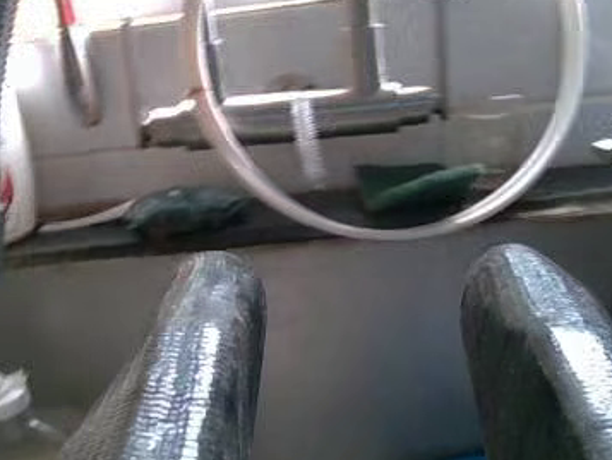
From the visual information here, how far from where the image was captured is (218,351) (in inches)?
2.80

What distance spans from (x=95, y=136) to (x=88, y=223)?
0.060 meters

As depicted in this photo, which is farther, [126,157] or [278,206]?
[126,157]

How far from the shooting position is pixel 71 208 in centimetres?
47.3

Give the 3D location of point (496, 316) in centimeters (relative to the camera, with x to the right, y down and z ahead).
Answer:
(2.3, 1.1, 8.2)

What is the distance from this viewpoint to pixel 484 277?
0.295 ft

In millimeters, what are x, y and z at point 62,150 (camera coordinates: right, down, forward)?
(-166, -55, 465)

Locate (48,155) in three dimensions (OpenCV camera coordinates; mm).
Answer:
(-176, -51, 466)

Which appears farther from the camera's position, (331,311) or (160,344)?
(331,311)

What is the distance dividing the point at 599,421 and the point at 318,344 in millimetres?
379

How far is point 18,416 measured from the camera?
39.6cm

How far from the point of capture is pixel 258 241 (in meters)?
0.412

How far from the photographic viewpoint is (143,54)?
1.346ft

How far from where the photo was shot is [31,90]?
45.6 centimetres

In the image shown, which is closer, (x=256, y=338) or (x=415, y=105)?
(x=256, y=338)

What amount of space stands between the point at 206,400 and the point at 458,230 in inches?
13.54

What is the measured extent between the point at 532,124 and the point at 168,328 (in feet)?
1.278

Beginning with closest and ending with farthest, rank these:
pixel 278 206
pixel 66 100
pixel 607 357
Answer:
pixel 607 357
pixel 278 206
pixel 66 100

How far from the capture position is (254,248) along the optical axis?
1.354 ft

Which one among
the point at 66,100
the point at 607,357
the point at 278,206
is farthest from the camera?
the point at 66,100

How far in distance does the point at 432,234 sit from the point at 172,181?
179 mm

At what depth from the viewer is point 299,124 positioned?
0.377 m

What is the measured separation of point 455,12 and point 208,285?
0.376 metres
